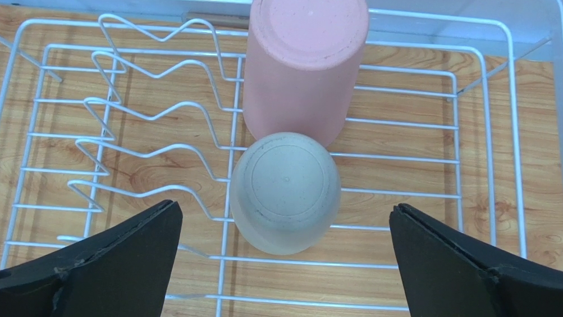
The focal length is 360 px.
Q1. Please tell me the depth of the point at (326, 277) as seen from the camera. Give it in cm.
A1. 29.6 cm.

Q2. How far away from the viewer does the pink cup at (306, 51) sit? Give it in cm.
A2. The camera is 17.9 cm from the pink cup at (306, 51).

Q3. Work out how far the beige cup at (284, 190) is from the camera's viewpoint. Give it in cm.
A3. Looks like 18.5 cm.

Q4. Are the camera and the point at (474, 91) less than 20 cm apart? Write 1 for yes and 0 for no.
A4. 0

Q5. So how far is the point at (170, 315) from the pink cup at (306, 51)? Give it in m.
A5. approx 0.236 m

